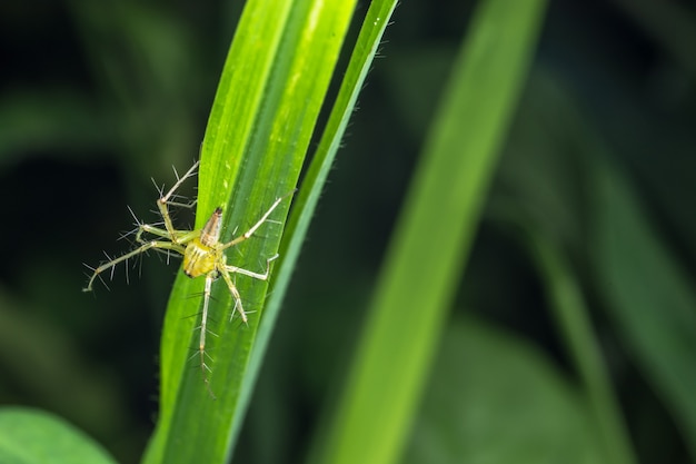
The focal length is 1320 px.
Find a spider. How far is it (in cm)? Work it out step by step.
Location: (194, 255)
Endpoints: (136, 219), (267, 279)
Apparent span = √((267 - 136)² + (279 - 219)²) = 144 px
Real span ≈ 1.3 cm
Distance = focal length · real span / apparent span = 1320 · 1.3 / 144 = 11.9 cm
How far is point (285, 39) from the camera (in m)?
0.091
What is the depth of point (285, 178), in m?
0.094
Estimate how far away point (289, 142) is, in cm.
9.3
